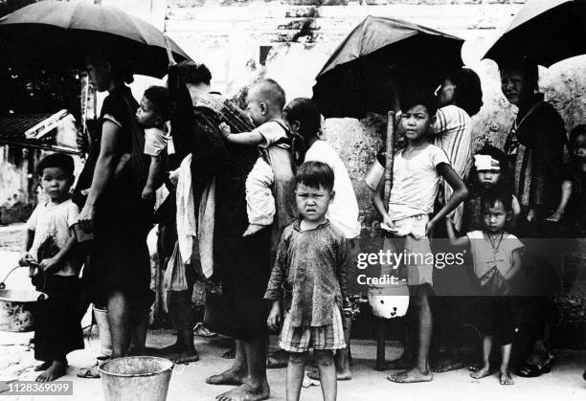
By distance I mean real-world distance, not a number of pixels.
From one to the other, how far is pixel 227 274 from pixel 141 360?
27.0 inches

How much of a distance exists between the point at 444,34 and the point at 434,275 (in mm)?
1689

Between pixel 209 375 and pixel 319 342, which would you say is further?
pixel 209 375

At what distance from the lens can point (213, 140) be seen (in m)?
3.29

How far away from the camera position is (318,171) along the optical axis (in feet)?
9.87

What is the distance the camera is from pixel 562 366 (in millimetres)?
4105

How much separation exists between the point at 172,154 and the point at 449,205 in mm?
2068

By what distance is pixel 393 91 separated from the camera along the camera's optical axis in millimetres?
4031

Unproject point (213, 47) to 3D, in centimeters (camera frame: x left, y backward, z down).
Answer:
(68, -480, -130)

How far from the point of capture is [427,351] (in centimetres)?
380

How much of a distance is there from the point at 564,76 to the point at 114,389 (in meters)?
4.03

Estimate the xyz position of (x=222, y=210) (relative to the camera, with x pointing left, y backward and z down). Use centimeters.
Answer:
(43, -347, 6)

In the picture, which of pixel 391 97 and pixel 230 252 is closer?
pixel 230 252

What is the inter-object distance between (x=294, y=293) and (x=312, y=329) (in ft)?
0.71

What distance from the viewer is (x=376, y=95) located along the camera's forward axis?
4.30 m

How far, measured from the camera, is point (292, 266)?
305cm

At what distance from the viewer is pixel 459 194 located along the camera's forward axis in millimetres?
3752

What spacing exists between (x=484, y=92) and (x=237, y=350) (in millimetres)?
2837

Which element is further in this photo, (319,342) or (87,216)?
(87,216)

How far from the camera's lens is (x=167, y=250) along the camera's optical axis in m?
4.29

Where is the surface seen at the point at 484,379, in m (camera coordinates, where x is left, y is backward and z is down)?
(-1.29, -3.79, 1.20)
